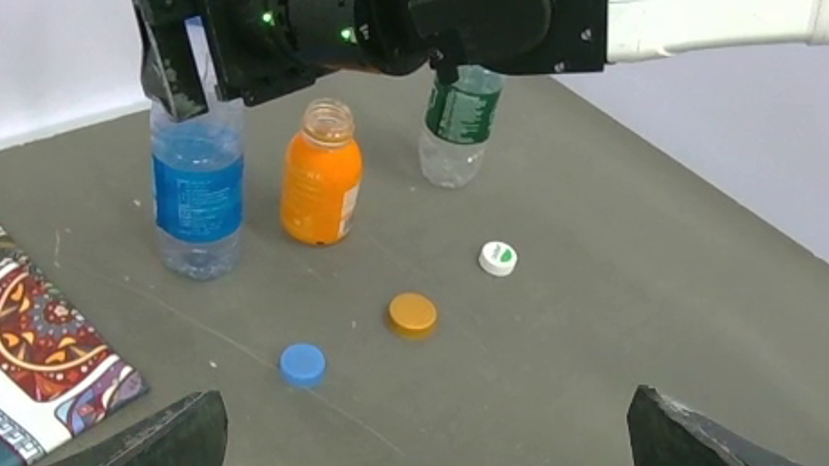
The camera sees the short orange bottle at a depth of fifty-five centimetres.
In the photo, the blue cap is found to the left of the gripper.
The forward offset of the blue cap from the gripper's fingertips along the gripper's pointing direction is twenty-three centimetres.
